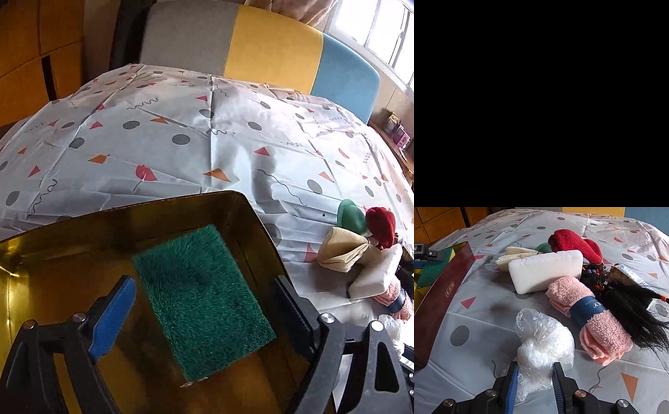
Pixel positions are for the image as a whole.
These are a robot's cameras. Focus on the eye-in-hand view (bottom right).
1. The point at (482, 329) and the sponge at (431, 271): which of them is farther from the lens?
The sponge at (431, 271)
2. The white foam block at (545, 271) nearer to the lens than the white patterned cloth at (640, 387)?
Nope
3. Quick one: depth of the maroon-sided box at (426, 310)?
152 mm
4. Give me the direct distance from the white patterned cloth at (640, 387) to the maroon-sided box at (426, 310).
292 mm
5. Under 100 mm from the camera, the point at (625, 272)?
Nope
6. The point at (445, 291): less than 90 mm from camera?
Nope
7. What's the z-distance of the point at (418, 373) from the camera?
130 mm
